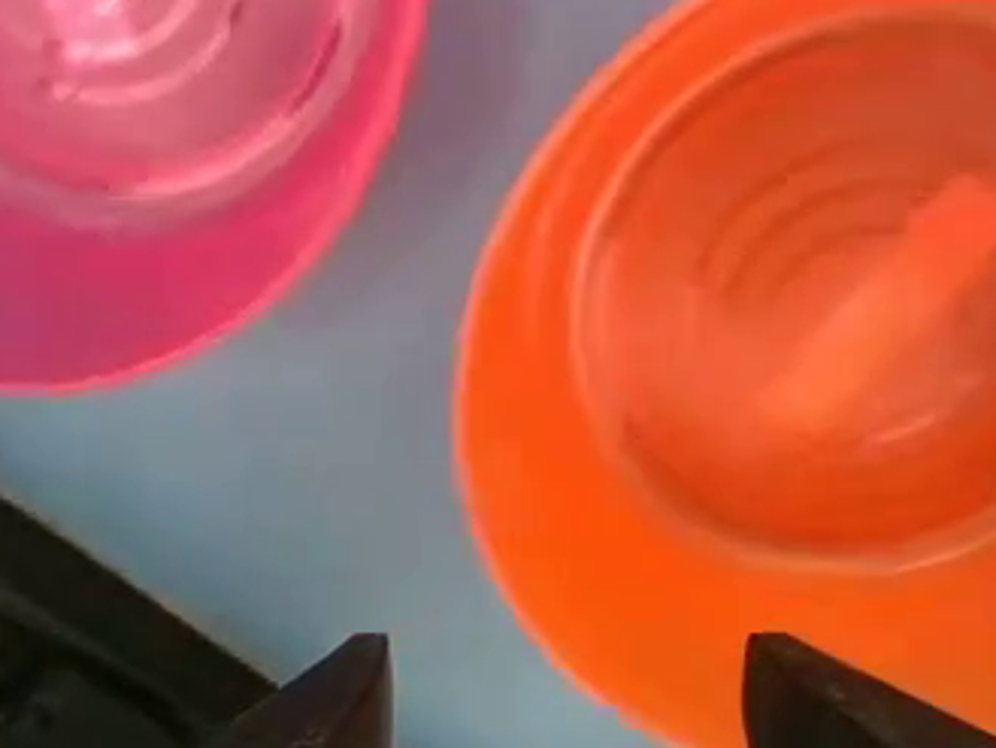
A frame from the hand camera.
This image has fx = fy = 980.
Estimate the sideways and vertical offset of the red bowl located at (927, 292) from the gripper's line of sight.
(A) left: 59 mm, down: 35 mm (B) right: 59 mm, up: 35 mm (C) right: 59 mm, down: 35 mm (D) left: 59 mm, up: 35 mm
(B) right: 59 mm, up: 35 mm
If I'm looking through this camera, how far away is the pink bowl located at (83, 107)?
(A) 150 mm (B) 301 mm (C) 74 mm (D) 607 mm
(A) 150 mm
Could you work out how far sideways the hand must move to line up with the pink bowl located at (83, 107)?
(A) left: 71 mm (B) right: 71 mm
(A) left: 71 mm
How far must the jaws travel forward to reach the level of the red bowl located at (927, 292)?
(A) 85 mm (B) 38 mm (C) 57 mm (D) 127 mm
(C) 57 mm
